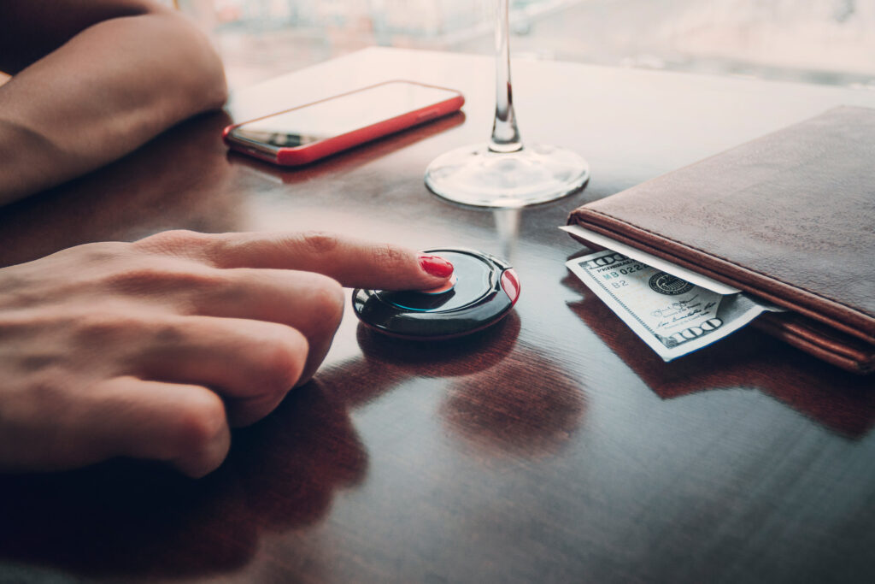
Q: Let me know the depth of the red phone case. Give it in millimetres. No need to be exact.
A: 386 mm
Q: Let me know the depth of the hundred dollar bill. Give it in millimetres. No need to be exact.
A: 237 mm
Q: Let me know the depth of the glass foot. Give it in millimetres. No need to be exact.
A: 331 mm
Q: Let me know the depth of the smartphone. Give it in millimetres. No need to be exact.
A: 404 mm
